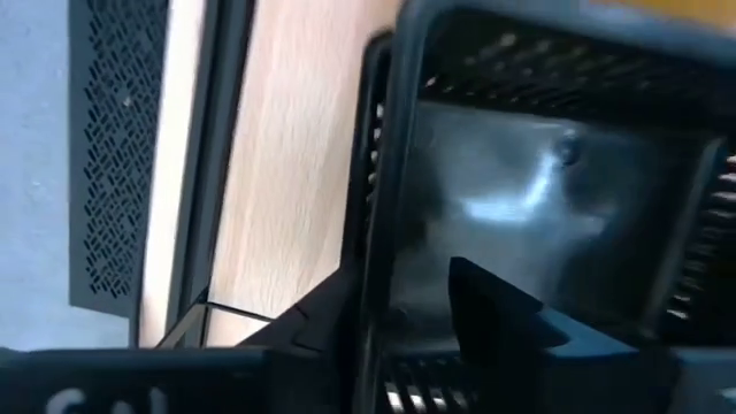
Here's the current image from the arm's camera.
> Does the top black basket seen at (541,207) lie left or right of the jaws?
right
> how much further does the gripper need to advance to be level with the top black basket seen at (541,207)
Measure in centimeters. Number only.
5.0
